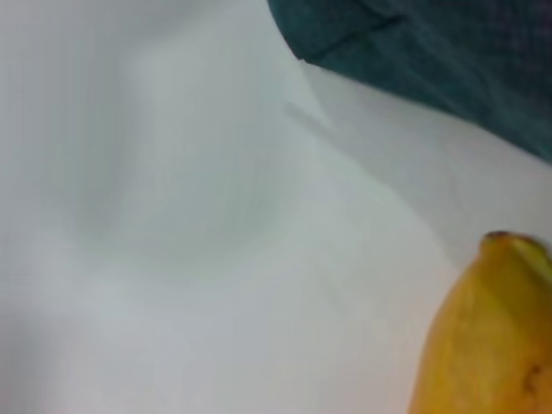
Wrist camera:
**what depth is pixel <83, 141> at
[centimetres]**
23.1 centimetres.

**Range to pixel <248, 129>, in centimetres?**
22.8 centimetres.

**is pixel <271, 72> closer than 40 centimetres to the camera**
Yes.

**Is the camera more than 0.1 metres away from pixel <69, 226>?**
Yes.

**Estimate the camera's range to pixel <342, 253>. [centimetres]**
22.1 centimetres.

